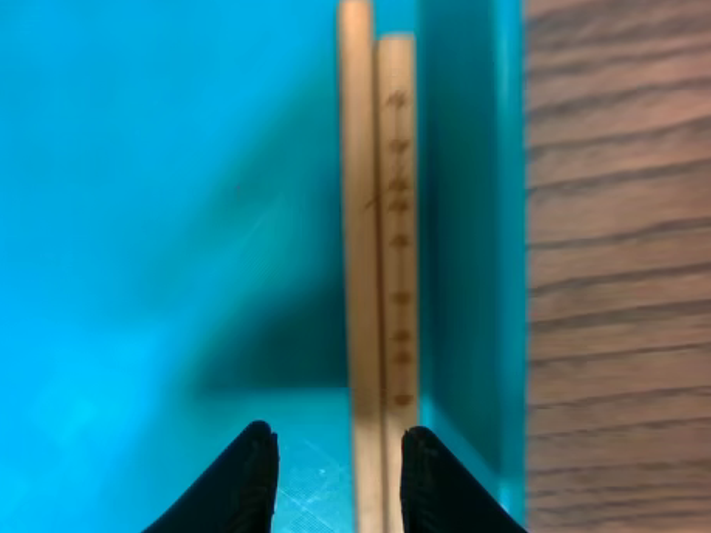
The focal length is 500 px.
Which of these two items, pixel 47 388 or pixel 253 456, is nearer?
pixel 253 456

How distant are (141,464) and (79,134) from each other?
7.6cm

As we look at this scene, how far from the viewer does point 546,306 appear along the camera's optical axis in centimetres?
11.0

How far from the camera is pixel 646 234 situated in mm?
107

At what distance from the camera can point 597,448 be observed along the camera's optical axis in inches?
4.52

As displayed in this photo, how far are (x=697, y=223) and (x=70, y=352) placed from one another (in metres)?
0.140

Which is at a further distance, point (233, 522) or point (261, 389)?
point (261, 389)

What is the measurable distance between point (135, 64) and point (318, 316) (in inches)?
2.55

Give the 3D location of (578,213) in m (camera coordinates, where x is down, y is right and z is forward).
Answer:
(-0.011, 0.047, 0.107)

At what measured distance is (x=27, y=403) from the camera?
0.114 m

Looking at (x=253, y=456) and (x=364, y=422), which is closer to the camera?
(x=253, y=456)

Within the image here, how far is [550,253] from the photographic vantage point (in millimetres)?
108

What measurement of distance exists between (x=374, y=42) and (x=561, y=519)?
11.4cm

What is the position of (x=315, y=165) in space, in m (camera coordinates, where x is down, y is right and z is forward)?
(-0.021, -0.008, 0.105)

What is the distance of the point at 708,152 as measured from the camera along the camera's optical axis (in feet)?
0.343

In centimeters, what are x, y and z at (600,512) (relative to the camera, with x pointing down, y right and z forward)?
(5.7, 5.7, 11.7)

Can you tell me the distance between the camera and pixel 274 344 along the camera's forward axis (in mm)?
111

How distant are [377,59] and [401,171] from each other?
2.2cm

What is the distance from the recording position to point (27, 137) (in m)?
0.105

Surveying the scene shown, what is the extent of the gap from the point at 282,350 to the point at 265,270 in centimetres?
1.8

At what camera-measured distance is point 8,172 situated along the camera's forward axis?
0.106 metres
